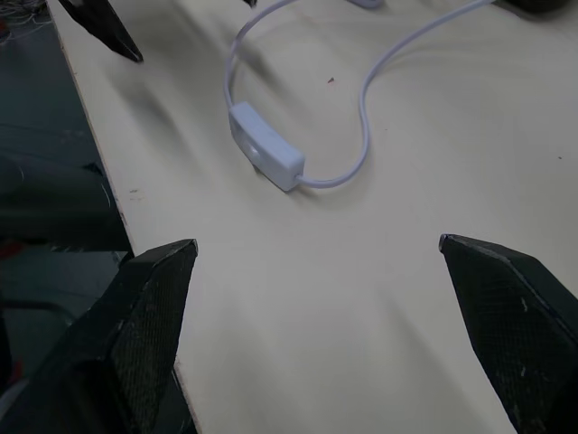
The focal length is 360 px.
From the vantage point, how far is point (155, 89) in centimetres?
24.7

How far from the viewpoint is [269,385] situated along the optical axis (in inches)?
6.50

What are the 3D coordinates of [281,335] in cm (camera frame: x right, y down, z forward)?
(-0.2, 5.9, 17.6)

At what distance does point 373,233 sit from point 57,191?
0.326 meters

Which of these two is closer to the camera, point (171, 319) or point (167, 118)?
point (171, 319)

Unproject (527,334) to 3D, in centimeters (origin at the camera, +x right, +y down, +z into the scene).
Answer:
(4.6, 2.2, 6.6)

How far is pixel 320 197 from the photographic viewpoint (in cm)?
21.5

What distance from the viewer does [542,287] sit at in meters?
0.067

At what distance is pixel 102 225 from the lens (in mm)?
415

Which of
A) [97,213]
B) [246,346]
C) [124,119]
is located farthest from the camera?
[97,213]

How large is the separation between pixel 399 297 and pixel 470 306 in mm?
104

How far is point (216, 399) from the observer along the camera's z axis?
0.528 feet

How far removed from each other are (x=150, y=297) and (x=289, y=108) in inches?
7.94

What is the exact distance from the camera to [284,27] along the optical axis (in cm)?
29.0

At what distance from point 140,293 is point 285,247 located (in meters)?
0.135

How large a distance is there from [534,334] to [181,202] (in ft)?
0.591

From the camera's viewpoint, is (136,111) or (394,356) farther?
(136,111)

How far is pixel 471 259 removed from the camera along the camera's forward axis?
8.7 centimetres

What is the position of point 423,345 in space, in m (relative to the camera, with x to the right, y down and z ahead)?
(0.069, 0.064, 0.175)

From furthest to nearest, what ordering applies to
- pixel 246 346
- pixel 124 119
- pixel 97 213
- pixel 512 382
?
1. pixel 97 213
2. pixel 124 119
3. pixel 246 346
4. pixel 512 382

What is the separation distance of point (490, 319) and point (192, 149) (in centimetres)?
19.2

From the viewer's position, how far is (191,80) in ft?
0.831
